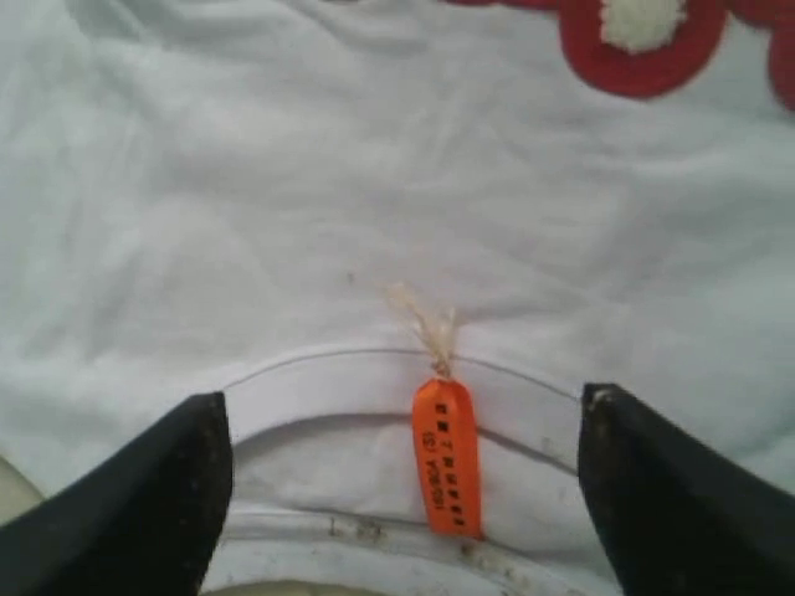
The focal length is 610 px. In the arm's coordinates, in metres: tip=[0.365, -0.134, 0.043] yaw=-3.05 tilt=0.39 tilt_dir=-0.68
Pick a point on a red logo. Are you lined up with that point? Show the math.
Red logo: pixel (641, 44)
Spot straight below the gripper: (456, 365)
Gap right in the image: about 0.046 m
Gap up in the image: about 0.086 m
Image right, in the arm's axes = (cos(yaw), sin(yaw)) = (cos(-3.05), sin(-3.05)) = (-0.996, -0.091)
Image up, in the arm's axes = (-sin(yaw), cos(yaw)) = (0.091, -0.996)
Move = gap right * image right + gap up * image up = 0.046 * (-0.996, -0.091) + 0.086 * (0.091, -0.996) = (-0.038, -0.090) m
Goal = tip + move = (0.365, -0.134) + (-0.038, -0.090) = (0.327, -0.224) m
Length of the move = sqrt((-0.038)^2 + (-0.090)^2) = 0.098 m
Lined up (within 0.02 m)? 0.098 >= 0.02, so no
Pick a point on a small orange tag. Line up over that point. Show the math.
Small orange tag: pixel (447, 457)
Spot straight below the gripper: (456, 365)
Gap right in the image: about -0.001 m
Gap up in the image: about -0.024 m
Image right, in the arm's axes = (cos(yaw), sin(yaw)) = (cos(-3.05), sin(-3.05)) = (-0.996, -0.091)
Image up, in the arm's axes = (-sin(yaw), cos(yaw)) = (0.091, -0.996)
Move = gap right * image right + gap up * image up = -0.001 * (-0.996, -0.091) + (-0.024) * (0.091, -0.996) = (-0.001, 0.024) m
Goal = tip + move = (0.365, -0.134) + (-0.001, 0.024) = (0.364, -0.110) m
Length of the move = sqrt((-0.001)^2 + 0.024^2) = 0.024 m
Already lined up (within 0.02 m)? 0.024 >= 0.02, so no
